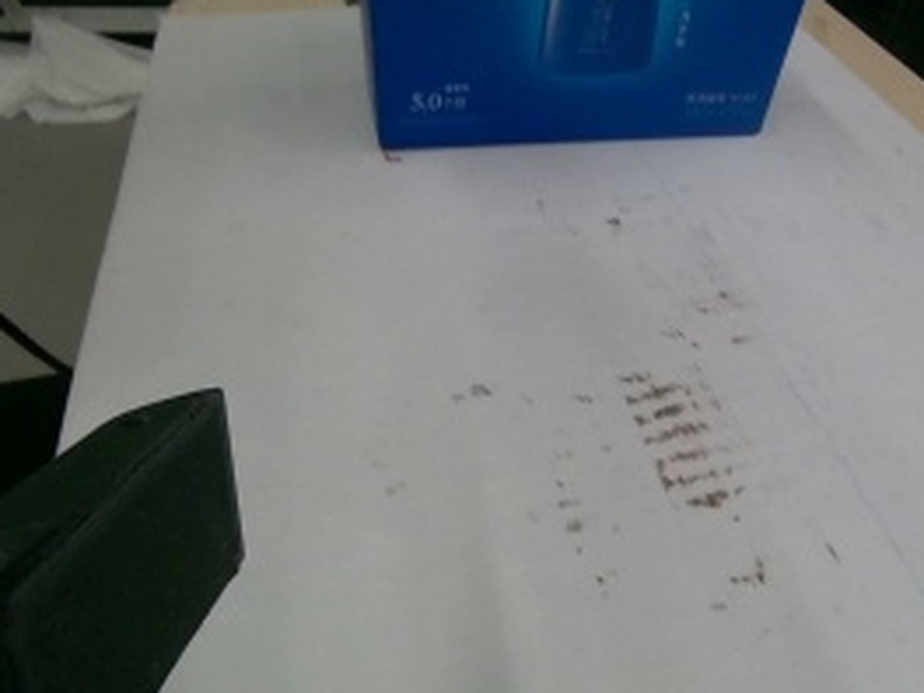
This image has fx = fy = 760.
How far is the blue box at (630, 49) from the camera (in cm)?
44.2
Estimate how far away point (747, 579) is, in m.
0.268
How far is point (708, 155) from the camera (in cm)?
47.1
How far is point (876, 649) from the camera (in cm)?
25.3
